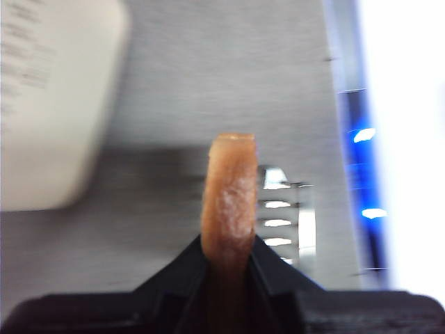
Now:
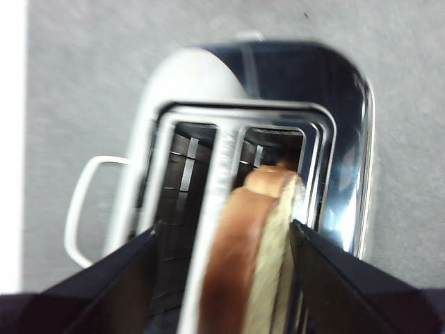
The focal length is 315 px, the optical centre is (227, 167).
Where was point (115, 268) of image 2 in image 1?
on the gripper
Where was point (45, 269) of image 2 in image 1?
out of view
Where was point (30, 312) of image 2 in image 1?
on the gripper
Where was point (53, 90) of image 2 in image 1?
out of view
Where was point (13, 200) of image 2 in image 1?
out of view
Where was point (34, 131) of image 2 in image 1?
out of view
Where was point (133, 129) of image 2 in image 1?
out of view
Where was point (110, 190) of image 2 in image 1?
out of view
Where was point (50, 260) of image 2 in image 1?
out of view
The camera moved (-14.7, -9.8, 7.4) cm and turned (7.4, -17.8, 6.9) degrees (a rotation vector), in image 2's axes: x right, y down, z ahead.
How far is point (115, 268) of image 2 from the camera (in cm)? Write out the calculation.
In image 1: it moves with the camera, so can't triangulate
Estimated depth ≈ 9.1 cm
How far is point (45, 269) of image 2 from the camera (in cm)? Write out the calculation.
In image 1: out of view, so can't triangulate
Estimated depth ≈ 49.8 cm
